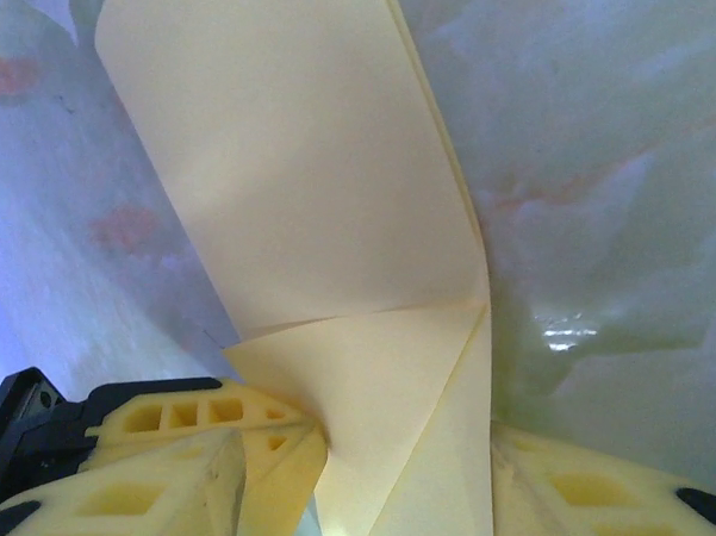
Q: Check whether the paper at 372,372 sits less than 7 cm away from the jaw tips.
A: Yes.
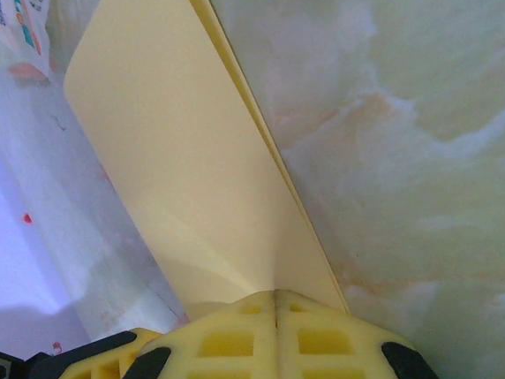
Q: Check whether the yellow paper at 158,105 sits less than 9 cm away from the jaw tips.
A: Yes.
